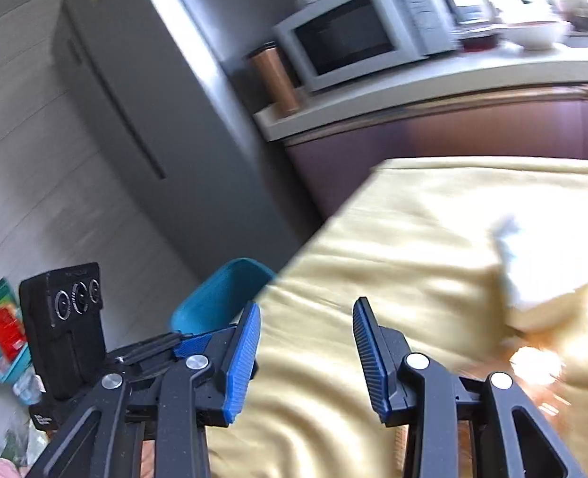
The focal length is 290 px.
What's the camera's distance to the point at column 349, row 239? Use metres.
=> About 0.313 m.
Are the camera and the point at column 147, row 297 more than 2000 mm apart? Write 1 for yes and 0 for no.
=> 0
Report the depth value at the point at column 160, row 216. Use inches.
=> About 49.1 in.
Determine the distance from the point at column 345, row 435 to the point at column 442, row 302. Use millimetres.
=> About 121 mm.
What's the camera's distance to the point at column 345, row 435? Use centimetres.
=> About 15.6 cm.
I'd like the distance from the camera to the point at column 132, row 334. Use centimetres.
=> About 129.9 cm.
